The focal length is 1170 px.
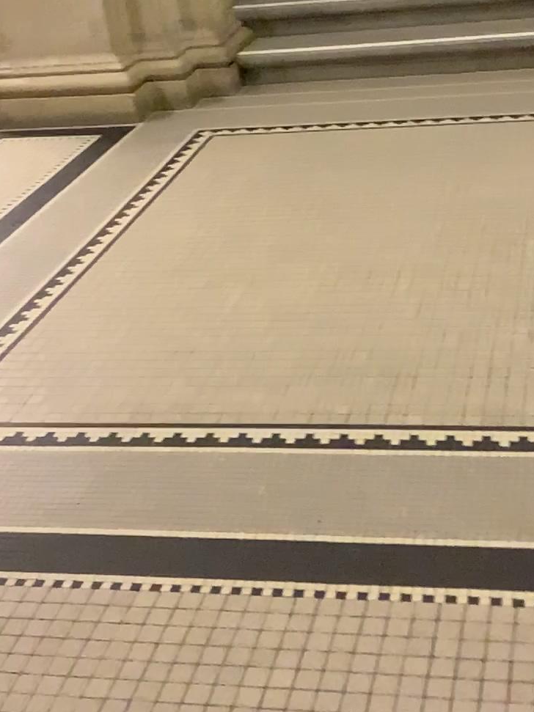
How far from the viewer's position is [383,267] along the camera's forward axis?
3410mm

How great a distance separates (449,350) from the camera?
114 inches

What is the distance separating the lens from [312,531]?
7.69 ft

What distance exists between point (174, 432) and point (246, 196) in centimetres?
156

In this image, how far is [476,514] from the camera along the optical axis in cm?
231

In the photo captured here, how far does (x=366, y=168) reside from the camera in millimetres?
4215

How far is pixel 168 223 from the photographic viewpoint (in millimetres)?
3972

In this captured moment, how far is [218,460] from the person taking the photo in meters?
2.62

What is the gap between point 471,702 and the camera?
6.18 ft

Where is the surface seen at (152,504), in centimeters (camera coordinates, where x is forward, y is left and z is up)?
(251, 24, -31)

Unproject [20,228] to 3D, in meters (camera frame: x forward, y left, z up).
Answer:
(4.12, 0.86, 0.45)

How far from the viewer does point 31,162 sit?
190 inches

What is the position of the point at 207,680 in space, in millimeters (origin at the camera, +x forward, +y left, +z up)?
(2027, 97, -538)
